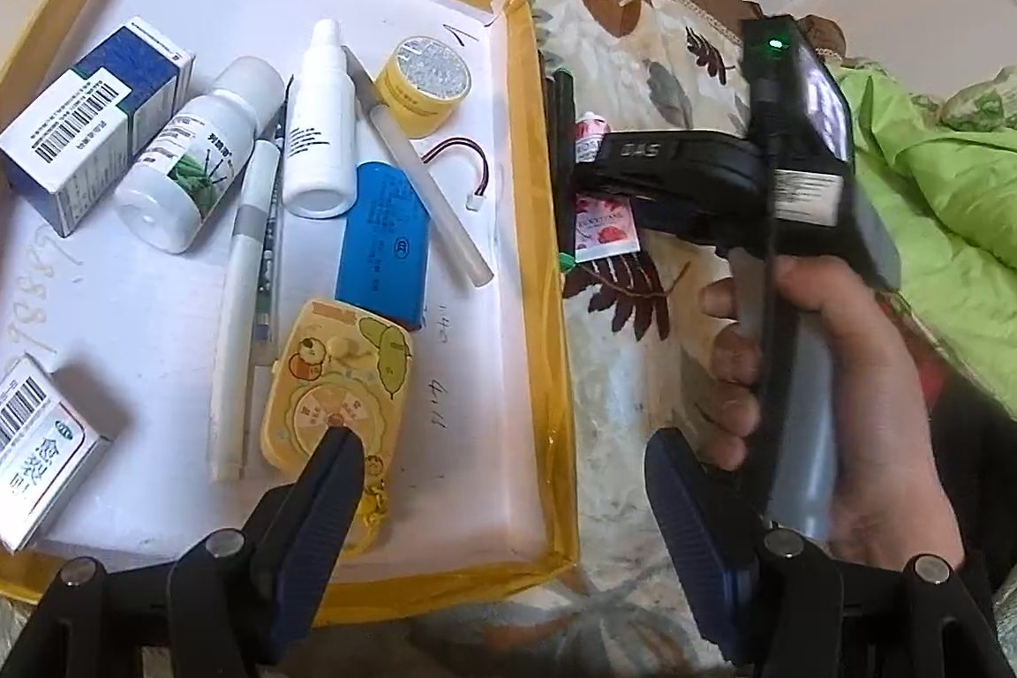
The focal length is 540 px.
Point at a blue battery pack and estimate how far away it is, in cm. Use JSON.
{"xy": [388, 226], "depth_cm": 20.2}
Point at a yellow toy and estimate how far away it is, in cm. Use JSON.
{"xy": [344, 365], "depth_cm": 17.3}
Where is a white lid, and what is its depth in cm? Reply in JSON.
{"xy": [246, 79], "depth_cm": 17.5}
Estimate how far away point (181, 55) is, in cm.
15.6
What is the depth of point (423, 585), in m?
0.157
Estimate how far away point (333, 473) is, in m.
0.094
